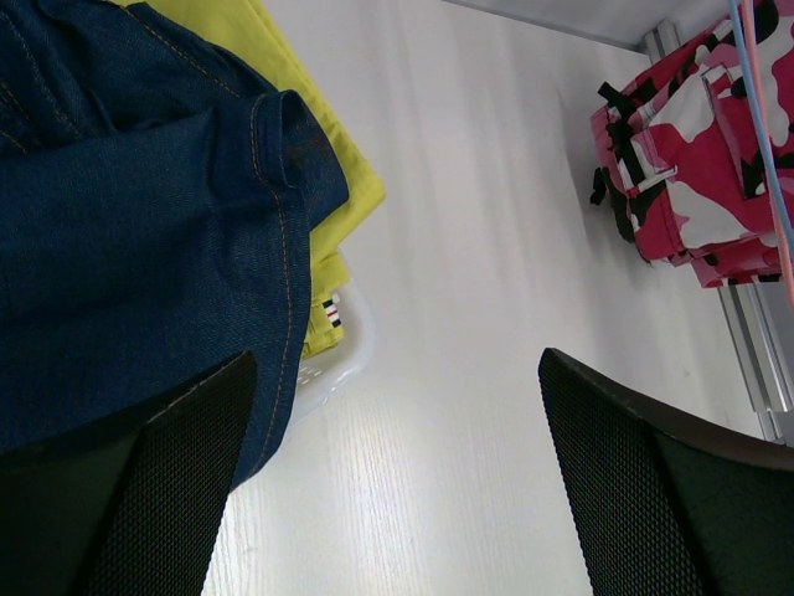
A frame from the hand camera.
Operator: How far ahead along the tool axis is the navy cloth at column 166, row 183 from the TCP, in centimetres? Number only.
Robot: 14.2
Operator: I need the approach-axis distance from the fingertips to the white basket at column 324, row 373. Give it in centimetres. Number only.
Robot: 9.0
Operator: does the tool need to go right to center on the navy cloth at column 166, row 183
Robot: no
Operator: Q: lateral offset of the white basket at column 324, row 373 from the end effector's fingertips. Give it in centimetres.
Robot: left: 5.0
